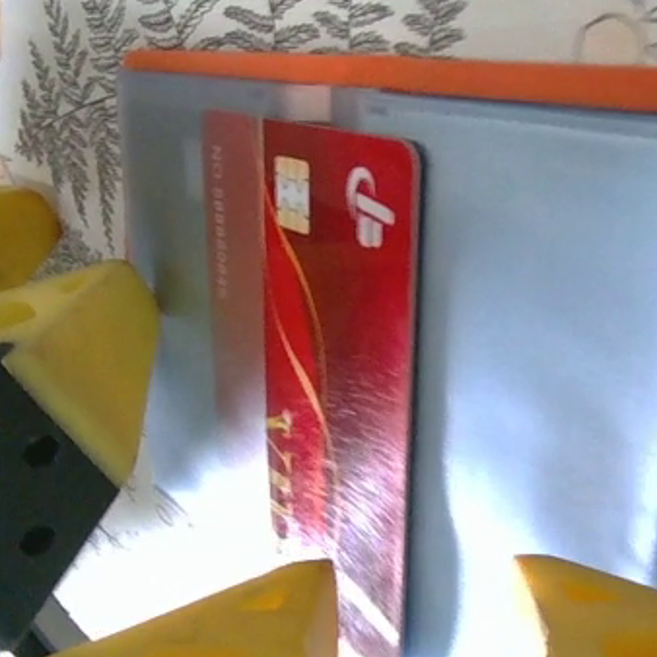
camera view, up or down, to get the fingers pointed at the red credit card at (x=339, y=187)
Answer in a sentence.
To point straight at the red credit card at (x=339, y=187), the robot's hand shifts in its camera picture up.
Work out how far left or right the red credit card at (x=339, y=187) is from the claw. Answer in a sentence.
Centering the tool tip on the red credit card at (x=339, y=187) calls for a sideways translation of 1.2 centimeters left.
